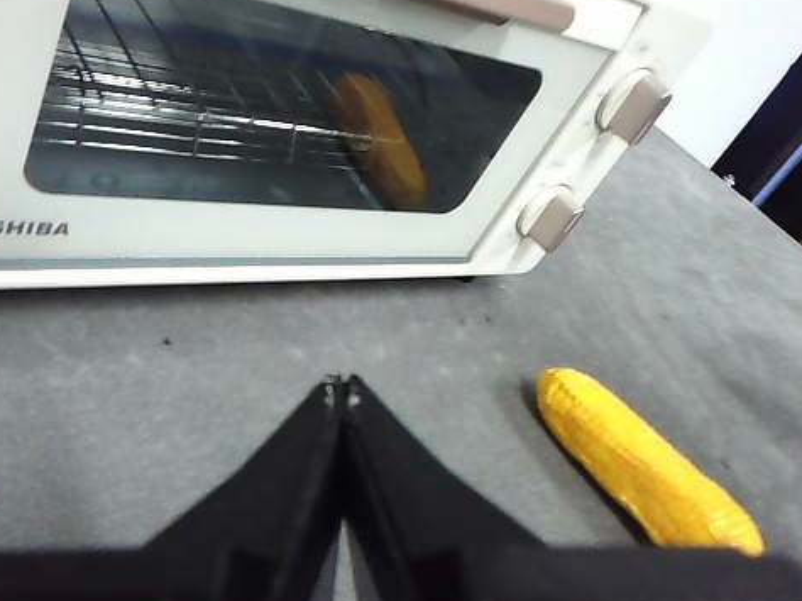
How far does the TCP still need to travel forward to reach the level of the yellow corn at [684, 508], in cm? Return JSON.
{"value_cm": 19.3}

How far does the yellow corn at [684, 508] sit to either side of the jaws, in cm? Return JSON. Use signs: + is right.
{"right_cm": 16.1}

